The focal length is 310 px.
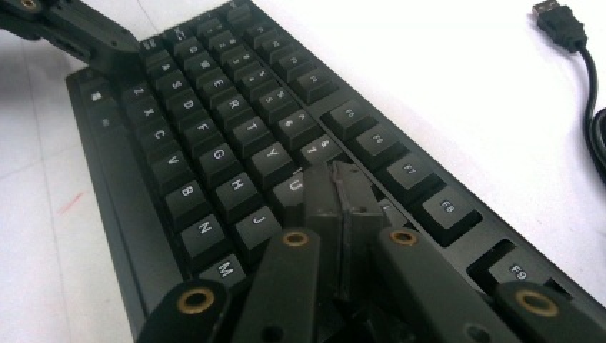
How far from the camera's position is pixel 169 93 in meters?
0.160

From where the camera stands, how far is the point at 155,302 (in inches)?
4.07

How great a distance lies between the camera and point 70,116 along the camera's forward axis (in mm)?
187

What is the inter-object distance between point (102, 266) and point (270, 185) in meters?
0.082

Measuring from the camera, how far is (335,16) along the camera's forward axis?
0.218 metres

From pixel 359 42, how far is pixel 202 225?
15.3 centimetres

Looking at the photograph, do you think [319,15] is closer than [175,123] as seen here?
No

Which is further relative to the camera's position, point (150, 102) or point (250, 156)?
point (150, 102)

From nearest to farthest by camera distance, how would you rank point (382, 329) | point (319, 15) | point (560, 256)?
point (382, 329), point (560, 256), point (319, 15)

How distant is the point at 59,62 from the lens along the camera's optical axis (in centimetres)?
21.9

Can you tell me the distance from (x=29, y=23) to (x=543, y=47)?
0.278 meters

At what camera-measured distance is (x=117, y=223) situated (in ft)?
0.415

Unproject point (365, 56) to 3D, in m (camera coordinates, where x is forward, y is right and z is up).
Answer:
(0.193, 0.039, 0.071)

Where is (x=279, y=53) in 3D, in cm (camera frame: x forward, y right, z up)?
(16.9, -1.3, 6.4)

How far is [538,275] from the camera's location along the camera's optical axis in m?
0.095

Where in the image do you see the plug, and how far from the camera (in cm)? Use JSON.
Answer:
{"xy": [556, 20], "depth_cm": 18.6}

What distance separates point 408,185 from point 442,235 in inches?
0.83

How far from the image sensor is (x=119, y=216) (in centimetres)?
12.6
